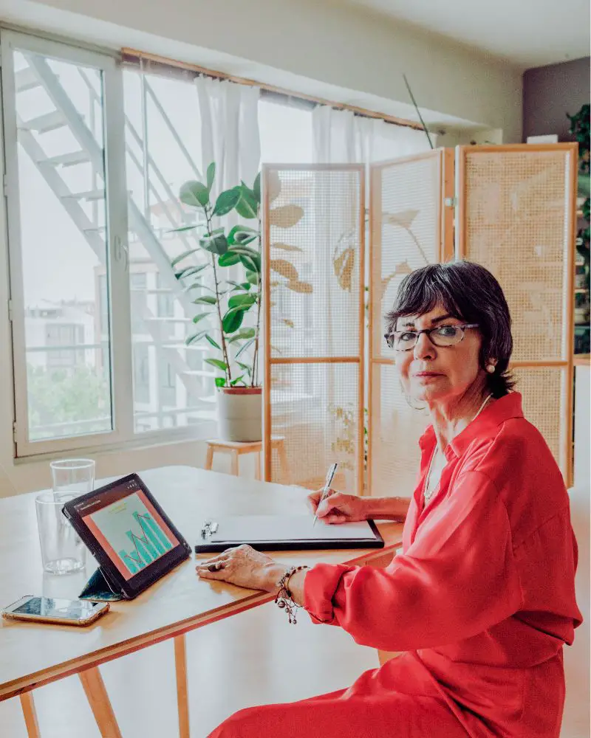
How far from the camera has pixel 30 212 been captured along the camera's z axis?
11.3ft

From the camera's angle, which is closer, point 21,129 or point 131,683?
point 131,683

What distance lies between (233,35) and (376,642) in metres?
3.46

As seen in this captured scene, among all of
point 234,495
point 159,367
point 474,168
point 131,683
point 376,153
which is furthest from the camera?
point 376,153

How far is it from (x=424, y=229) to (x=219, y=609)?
8.53 ft

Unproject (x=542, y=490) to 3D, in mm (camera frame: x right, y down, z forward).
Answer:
(358, 176, 1056)

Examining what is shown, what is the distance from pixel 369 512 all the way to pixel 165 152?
120 inches

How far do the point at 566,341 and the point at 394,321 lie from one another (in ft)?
7.57

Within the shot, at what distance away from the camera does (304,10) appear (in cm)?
405

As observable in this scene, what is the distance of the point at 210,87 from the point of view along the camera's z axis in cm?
404

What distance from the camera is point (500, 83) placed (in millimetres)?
5445

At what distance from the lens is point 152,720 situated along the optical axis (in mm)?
2006

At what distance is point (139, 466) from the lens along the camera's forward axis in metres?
3.79

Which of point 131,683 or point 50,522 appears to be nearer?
point 50,522

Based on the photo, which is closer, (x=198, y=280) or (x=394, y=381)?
(x=394, y=381)

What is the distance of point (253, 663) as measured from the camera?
2.37 m

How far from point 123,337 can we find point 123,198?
72 cm

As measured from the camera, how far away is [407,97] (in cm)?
475

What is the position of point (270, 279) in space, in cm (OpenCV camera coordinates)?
(-12, -42, 341)

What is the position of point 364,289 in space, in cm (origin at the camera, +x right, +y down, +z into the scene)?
(33, -38, 349)

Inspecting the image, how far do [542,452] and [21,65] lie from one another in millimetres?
3255

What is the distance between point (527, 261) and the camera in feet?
11.1

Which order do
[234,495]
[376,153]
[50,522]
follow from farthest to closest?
[376,153]
[234,495]
[50,522]
